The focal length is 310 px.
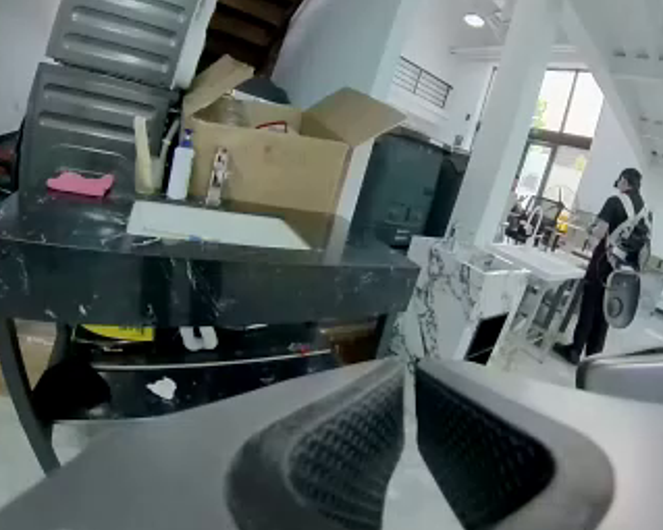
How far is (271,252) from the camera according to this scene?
709mm

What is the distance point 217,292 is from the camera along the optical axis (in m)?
0.624

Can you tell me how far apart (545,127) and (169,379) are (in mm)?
6854

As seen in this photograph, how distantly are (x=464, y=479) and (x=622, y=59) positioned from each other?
12.517ft

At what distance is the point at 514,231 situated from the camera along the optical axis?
309.9cm

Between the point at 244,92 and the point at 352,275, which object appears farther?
the point at 244,92

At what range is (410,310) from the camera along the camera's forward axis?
1.545 metres

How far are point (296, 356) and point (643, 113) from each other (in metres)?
5.194

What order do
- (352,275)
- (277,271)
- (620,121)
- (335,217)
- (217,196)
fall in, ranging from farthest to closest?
(620,121)
(335,217)
(217,196)
(352,275)
(277,271)

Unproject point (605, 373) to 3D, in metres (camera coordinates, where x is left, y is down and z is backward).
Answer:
(-0.143, 0.067, -0.129)

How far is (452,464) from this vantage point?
87 mm

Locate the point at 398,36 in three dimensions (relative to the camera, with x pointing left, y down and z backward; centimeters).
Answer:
(-27.1, -105.9, -119.1)

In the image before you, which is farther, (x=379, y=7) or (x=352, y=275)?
(x=379, y=7)

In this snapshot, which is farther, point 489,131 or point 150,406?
point 489,131

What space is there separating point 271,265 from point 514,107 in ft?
5.538

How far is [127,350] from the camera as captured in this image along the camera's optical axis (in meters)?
0.941

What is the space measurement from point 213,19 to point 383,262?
8.347 ft

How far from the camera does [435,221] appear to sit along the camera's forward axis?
2.052m

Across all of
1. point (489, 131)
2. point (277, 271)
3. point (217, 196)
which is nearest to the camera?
point (277, 271)

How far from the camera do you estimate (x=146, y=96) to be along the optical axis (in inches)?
38.32

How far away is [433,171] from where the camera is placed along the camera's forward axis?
1793 millimetres

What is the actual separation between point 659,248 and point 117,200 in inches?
281.34

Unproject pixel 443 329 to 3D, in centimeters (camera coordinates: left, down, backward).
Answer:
(-48.3, 29.7, -132.9)
